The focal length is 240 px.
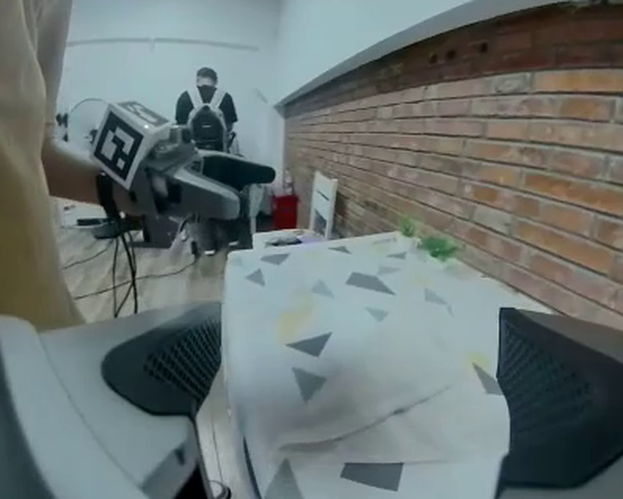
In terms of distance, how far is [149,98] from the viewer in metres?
1.91

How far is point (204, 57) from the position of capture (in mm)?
1904

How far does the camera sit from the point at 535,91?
0.934 ft

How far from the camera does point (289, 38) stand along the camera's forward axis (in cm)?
155.6

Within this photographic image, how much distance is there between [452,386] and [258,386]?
0.860ft

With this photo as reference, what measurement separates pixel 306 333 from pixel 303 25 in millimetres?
1854

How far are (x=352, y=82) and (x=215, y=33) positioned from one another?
2.03 m

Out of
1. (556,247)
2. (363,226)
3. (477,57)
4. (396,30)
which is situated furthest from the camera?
(363,226)

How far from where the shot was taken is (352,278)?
0.56 m

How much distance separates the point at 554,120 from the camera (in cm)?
27.0

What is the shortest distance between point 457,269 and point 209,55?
2869 millimetres

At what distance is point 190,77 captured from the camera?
1963 millimetres

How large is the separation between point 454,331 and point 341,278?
0.27m

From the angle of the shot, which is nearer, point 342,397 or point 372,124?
point 342,397

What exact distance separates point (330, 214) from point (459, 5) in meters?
1.08

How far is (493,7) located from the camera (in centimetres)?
22.9

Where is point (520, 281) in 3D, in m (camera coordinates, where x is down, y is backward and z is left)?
(0.103, -0.433, -0.480)

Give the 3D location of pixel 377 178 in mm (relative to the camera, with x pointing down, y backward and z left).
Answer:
(-300, -938, -277)

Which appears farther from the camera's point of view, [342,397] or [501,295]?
[501,295]

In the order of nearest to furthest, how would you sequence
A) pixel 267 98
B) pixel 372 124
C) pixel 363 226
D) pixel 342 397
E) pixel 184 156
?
pixel 184 156 < pixel 342 397 < pixel 372 124 < pixel 363 226 < pixel 267 98

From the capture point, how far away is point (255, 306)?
462 mm

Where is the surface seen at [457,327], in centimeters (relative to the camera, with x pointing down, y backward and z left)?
(15.7, -38.8, -26.0)

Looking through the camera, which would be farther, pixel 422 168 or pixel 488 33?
pixel 422 168
